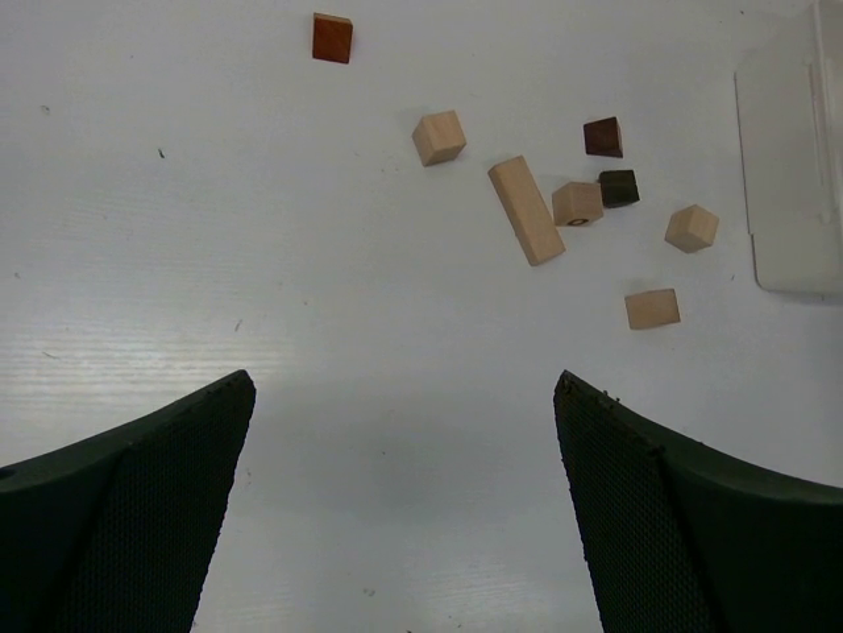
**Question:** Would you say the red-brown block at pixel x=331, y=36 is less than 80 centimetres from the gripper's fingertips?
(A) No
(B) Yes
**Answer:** B

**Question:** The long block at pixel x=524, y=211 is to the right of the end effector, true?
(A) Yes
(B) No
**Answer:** A

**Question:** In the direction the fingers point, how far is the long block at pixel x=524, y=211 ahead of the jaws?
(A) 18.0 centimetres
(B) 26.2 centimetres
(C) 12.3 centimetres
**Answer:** B

